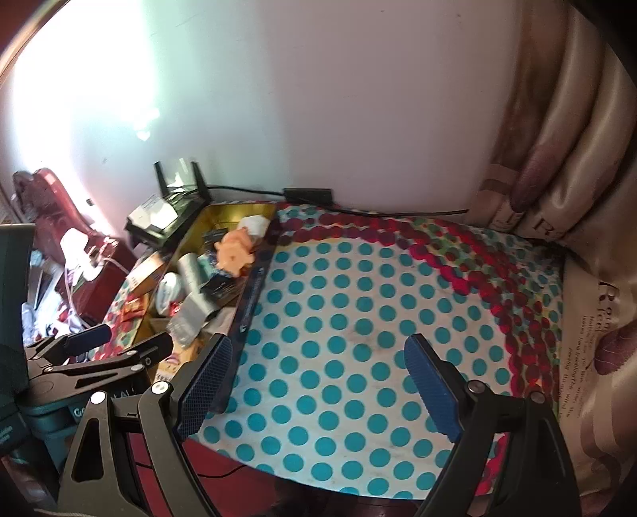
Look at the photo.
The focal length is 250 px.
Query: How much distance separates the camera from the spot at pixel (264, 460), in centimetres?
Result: 22.3 centimeters.
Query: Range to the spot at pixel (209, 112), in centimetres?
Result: Around 36.5 centimeters.
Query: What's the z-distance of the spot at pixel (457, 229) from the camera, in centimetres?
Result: 40.5 centimeters from the camera.
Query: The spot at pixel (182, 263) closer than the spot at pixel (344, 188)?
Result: Yes
